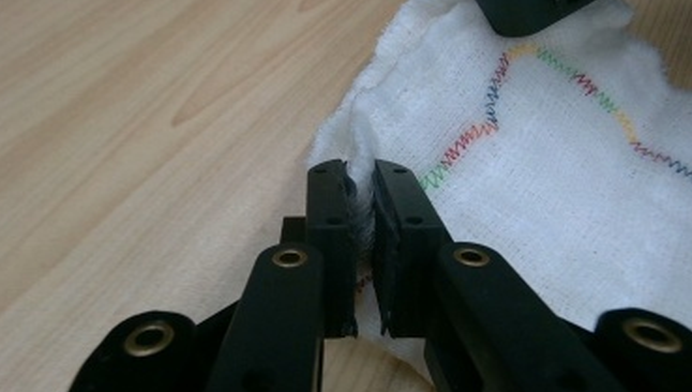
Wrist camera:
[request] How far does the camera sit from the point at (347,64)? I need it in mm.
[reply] 165 mm
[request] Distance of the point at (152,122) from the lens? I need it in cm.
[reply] 14.8 cm
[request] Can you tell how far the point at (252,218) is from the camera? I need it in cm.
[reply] 13.2 cm
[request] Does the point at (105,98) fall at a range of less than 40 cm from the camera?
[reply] yes
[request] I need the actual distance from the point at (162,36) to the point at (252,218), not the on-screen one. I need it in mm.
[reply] 95 mm
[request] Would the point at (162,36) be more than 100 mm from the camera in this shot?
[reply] yes
